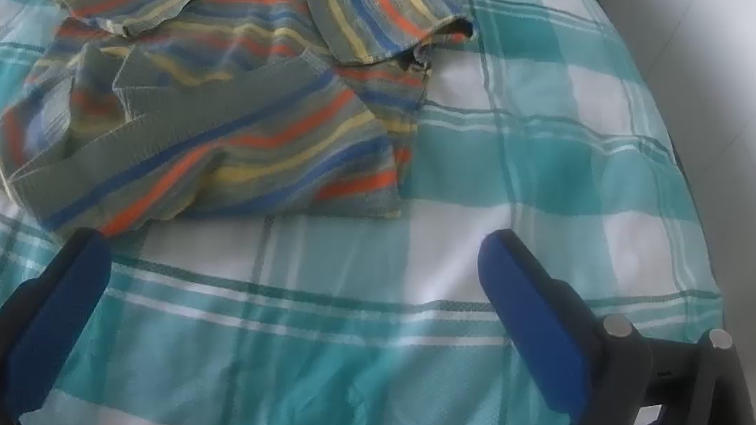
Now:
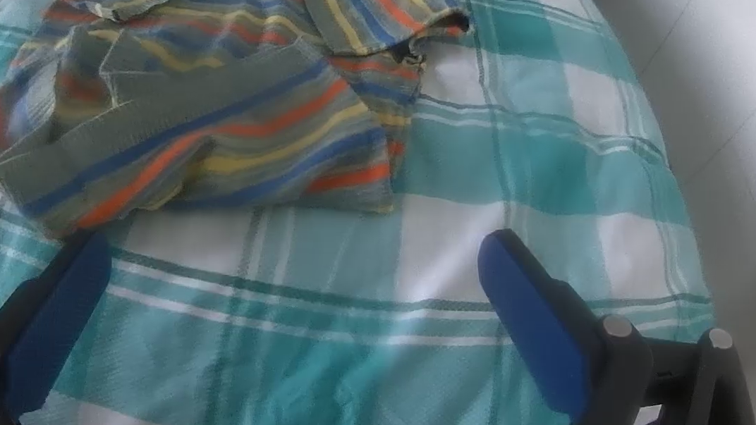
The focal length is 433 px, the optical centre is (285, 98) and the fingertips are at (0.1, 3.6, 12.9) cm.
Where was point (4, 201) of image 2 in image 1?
[23, 215]
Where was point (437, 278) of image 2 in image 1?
[444, 280]
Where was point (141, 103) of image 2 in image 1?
[153, 118]
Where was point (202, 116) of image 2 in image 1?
[213, 129]
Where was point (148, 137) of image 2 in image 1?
[161, 150]
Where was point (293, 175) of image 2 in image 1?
[302, 183]
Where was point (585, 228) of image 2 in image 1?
[591, 228]
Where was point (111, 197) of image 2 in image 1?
[126, 209]
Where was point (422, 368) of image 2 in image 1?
[430, 369]
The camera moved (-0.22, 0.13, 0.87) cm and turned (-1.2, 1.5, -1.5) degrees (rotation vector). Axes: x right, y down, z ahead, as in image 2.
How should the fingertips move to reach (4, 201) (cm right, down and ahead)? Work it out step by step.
In image 1: (23, 215)
Lens distortion: too large to triangulate
Estimated depth ~ 24.1 cm
Right of the camera ~ -18.9 cm
Down from the camera ~ 7.0 cm
Offset = (right, down, depth) - fingertips = (-18.9, 7.0, 24.1) - (0.1, 3.6, 12.9) = (-19.0, 3.4, 11.2) cm
If I closed now, would that point be between the fingertips? no
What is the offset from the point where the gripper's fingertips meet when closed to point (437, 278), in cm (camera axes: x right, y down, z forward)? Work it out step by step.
In image 1: (444, 280)
Lens distortion: too large to triangulate
Estimated depth ~ 23.7 cm
Right of the camera ~ 9.3 cm
Down from the camera ~ 11.0 cm
Offset = (right, down, depth) - fingertips = (9.3, 11.0, 23.7) - (0.1, 3.6, 12.9) = (9.2, 7.4, 10.8) cm
If I closed now, would that point be between the fingertips? no
